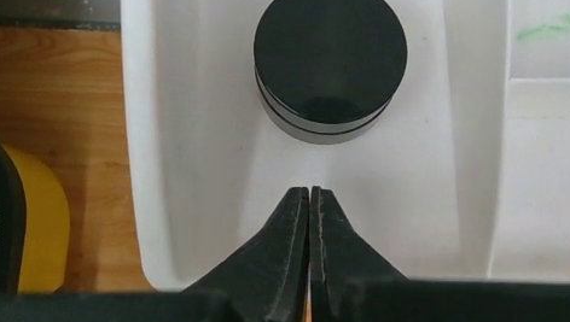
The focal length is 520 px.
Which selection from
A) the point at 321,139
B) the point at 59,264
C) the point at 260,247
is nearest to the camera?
the point at 260,247

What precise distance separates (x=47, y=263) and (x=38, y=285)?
0.020 m

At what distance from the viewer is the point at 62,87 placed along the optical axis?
1.284ft

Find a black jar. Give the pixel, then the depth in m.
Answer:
(329, 58), 0.142 m

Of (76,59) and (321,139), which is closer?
(321,139)

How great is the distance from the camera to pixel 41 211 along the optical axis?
29.8 cm

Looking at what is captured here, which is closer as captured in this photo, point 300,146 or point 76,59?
point 300,146

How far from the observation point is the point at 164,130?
0.138 metres

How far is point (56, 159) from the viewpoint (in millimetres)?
383

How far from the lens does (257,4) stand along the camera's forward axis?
0.182 m

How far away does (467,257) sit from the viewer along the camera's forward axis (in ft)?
0.530

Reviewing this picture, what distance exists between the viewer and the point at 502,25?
13.8 centimetres

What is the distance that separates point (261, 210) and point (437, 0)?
3.85 inches

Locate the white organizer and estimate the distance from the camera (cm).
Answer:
(166, 93), 14.0 cm

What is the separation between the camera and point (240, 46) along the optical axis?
0.180 m

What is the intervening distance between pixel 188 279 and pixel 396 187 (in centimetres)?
7.1

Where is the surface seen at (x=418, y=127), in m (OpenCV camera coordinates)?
(0.045, -0.012, 0.173)

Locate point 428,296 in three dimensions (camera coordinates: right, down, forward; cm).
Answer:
(0.9, 0.9, 3.4)

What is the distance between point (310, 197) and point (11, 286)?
0.197 meters
